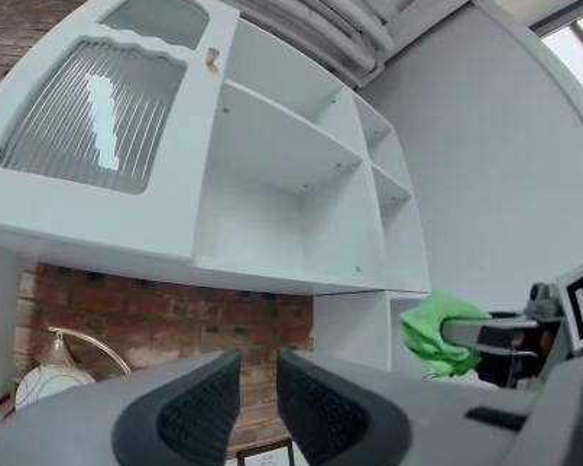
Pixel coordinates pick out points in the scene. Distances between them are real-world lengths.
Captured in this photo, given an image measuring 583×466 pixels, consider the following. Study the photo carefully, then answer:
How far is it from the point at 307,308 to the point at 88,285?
2.048ft

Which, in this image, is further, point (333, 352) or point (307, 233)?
point (307, 233)

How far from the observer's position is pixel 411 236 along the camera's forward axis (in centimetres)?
71.3

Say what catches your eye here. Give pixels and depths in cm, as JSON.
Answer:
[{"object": "cloth", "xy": [434, 327], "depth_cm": 22.0}]

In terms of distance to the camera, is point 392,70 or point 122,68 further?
point 392,70

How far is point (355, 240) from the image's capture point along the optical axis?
0.54 meters

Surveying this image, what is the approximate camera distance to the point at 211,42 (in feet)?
1.05

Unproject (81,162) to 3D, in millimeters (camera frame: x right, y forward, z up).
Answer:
(-216, 163, 78)

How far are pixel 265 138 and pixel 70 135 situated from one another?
15.03 inches

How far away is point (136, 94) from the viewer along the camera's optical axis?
218 mm

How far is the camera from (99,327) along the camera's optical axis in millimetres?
338

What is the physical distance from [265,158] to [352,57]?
107.1 cm

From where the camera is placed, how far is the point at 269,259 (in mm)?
581

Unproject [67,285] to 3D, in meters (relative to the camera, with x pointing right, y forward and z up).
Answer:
(-0.477, 0.316, -0.111)

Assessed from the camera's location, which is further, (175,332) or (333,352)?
(333,352)

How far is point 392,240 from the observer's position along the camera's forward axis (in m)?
0.76

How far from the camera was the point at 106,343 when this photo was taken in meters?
0.34

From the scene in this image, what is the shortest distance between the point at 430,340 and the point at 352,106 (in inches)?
26.77
